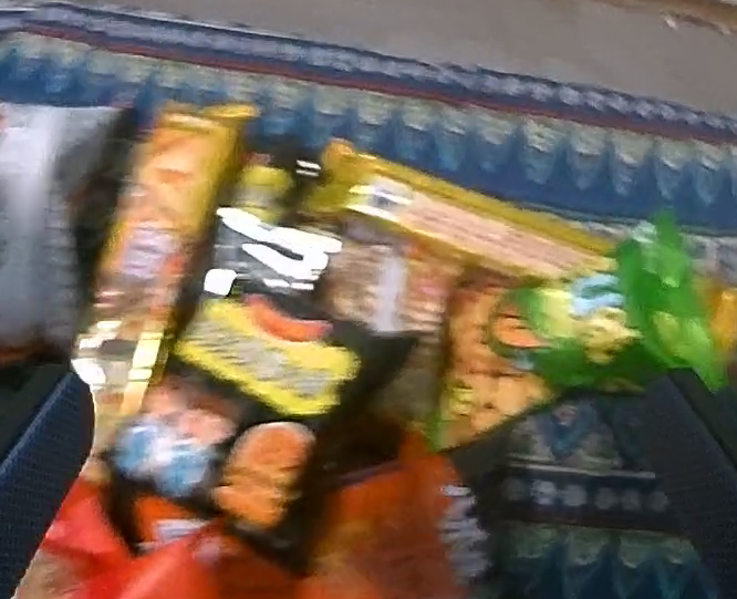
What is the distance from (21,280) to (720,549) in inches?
11.65

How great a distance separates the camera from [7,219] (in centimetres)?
29.1

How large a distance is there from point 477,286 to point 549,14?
27.02 inches

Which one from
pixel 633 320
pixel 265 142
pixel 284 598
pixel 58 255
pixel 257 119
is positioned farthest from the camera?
pixel 257 119

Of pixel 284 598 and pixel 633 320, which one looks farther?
pixel 633 320

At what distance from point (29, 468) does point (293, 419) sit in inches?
5.92

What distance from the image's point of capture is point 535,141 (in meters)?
0.35

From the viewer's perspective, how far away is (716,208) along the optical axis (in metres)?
0.33

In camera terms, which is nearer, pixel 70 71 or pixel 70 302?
pixel 70 302

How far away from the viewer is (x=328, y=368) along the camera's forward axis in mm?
246

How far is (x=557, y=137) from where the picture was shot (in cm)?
34.8

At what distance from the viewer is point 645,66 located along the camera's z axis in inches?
32.51

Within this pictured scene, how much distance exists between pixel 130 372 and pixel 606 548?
229 mm

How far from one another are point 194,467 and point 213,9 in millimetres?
825

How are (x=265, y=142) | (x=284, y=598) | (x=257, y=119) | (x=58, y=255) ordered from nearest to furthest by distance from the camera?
(x=284, y=598) → (x=58, y=255) → (x=265, y=142) → (x=257, y=119)

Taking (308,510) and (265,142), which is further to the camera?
(265,142)

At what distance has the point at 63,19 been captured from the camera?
14.76 inches

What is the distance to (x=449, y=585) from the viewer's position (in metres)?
0.24

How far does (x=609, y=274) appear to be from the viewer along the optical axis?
10.38 inches

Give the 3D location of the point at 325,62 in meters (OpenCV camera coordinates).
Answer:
(-0.024, -0.130, 0.361)

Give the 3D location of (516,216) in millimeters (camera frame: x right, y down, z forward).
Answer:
(69, -38, 314)

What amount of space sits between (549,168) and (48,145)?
0.843 ft

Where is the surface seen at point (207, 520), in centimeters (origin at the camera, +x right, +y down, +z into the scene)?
(-5.6, 8.0, 23.1)
